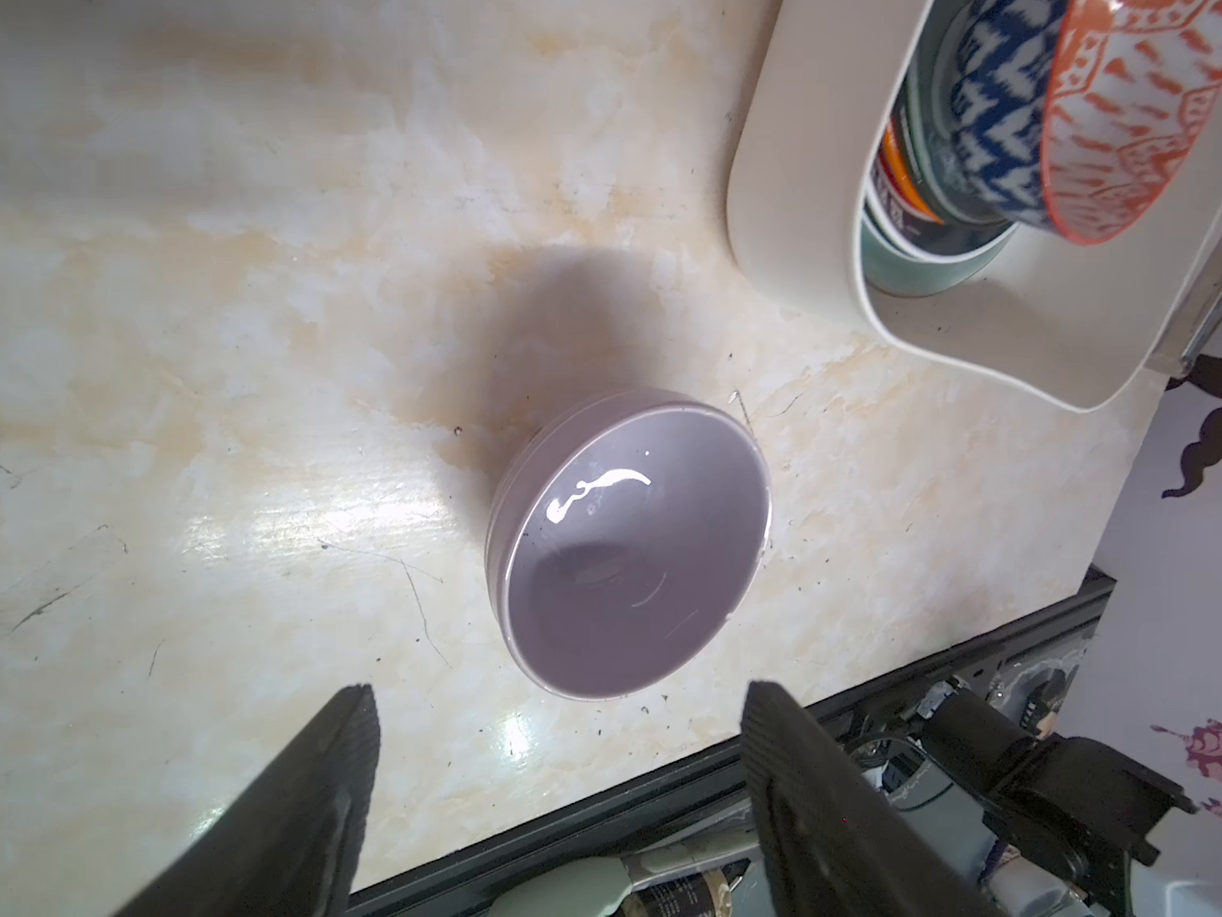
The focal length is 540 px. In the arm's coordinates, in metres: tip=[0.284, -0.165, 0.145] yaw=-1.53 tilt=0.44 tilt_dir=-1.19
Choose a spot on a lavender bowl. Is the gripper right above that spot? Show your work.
Lavender bowl: at (629, 524)
Going straight down, the gripper lands at: (406, 450)
Offset right in the picture: about 0.091 m
Offset up in the picture: about -0.040 m
Picture right, in the arm's axes = (cos(yaw), sin(yaw)) = (cos(-1.53), sin(-1.53)) = (0.041, -0.999)
Picture up, in the arm's axes = (-sin(yaw), cos(yaw)) = (0.999, 0.041)
Move = offset right * picture right + offset up * picture up = 0.091 * (0.041, -0.999) + (-0.040) * (0.999, 0.041) = (-0.036, -0.093) m
Goal = tip + move = (0.284, -0.165) + (-0.036, -0.093) = (0.248, -0.258) m
Length of the move = sqrt((-0.036)^2 + (-0.093)^2) = 0.100 m
Lined up (within 0.02 m)? 0.100 >= 0.02, so no
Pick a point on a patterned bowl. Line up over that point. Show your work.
Patterned bowl: at (1099, 40)
Going straight down, the gripper lands at: (406, 450)
Offset right in the picture: about 0.274 m
Offset up in the picture: about 0.144 m
Picture right, in the arm's axes = (cos(yaw), sin(yaw)) = (cos(-1.53), sin(-1.53)) = (0.041, -0.999)
Picture up, in the arm's axes = (-sin(yaw), cos(yaw)) = (0.999, 0.041)
Move = offset right * picture right + offset up * picture up = 0.274 * (0.041, -0.999) + 0.144 * (0.999, 0.041) = (0.155, -0.268) m
Goal = tip + move = (0.284, -0.165) + (0.155, -0.268) = (0.439, -0.433) m
Length of the move = sqrt(0.155^2 + (-0.268)^2) = 0.310 m
Lined up before the move (within 0.02 m)? 0.310 >= 0.02, so no
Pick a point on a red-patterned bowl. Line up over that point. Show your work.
Red-patterned bowl: at (1158, 10)
Going straight down, the gripper lands at: (406, 450)
Offset right in the picture: about 0.279 m
Offset up in the picture: about 0.151 m
Picture right, in the arm's axes = (cos(yaw), sin(yaw)) = (cos(-1.53), sin(-1.53)) = (0.041, -0.999)
Picture up, in the arm's axes = (-sin(yaw), cos(yaw)) = (0.999, 0.041)
Move = offset right * picture right + offset up * picture up = 0.279 * (0.041, -0.999) + 0.151 * (0.999, 0.041) = (0.162, -0.273) m
Goal = tip + move = (0.284, -0.165) + (0.162, -0.273) = (0.446, -0.438) m
Length of the move = sqrt(0.162^2 + (-0.273)^2) = 0.317 m
Lined up before the move (within 0.02 m)? 0.317 >= 0.02, so no
